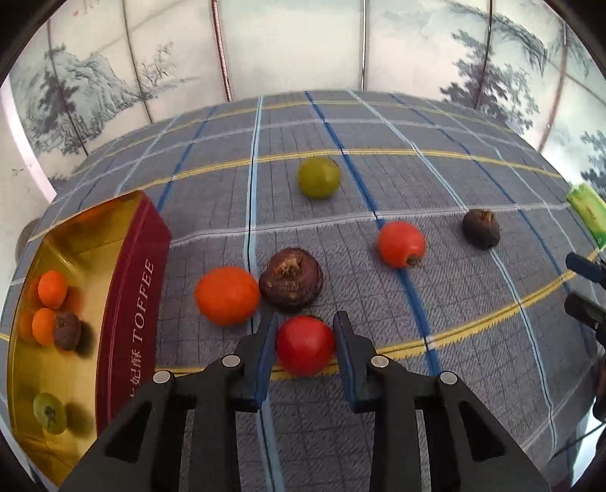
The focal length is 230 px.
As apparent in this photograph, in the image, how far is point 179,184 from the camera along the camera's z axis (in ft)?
0.765

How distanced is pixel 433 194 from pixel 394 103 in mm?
337

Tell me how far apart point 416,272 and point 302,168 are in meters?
0.123

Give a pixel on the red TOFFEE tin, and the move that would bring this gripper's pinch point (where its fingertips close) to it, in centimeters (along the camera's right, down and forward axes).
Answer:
(129, 303), offset (-10.4, -0.7, -2.2)

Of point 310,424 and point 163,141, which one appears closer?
point 310,424

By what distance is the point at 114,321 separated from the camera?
91mm

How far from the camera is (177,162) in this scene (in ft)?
0.879

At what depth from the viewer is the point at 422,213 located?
0.618 ft

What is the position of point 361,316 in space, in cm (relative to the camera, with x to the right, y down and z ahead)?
(3.5, 3.7, 13.6)

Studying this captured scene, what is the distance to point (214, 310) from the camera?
11.9 cm

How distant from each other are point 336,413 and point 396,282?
0.303 ft

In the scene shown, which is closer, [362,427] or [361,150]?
[362,427]

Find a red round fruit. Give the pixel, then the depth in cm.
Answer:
[305,345], 10.4 cm

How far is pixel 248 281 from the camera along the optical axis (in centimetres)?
13.1

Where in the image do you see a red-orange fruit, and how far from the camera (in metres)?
(402, 244), 0.138 metres

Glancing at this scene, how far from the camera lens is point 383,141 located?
272 millimetres

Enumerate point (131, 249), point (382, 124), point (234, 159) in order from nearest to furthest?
1. point (131, 249)
2. point (234, 159)
3. point (382, 124)

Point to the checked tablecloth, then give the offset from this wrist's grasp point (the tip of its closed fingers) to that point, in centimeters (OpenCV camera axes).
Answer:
(341, 441), offset (2.0, 6.3, -3.8)

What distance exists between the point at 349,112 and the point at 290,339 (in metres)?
0.385

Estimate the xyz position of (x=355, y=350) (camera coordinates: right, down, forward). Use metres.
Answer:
(0.021, 0.037, 0.085)

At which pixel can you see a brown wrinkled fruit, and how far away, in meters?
[291, 280], 0.130 meters

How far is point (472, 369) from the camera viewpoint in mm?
106

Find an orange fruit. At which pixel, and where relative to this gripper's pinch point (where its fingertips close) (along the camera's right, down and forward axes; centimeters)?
(227, 295), offset (-4.1, -1.3, -1.0)
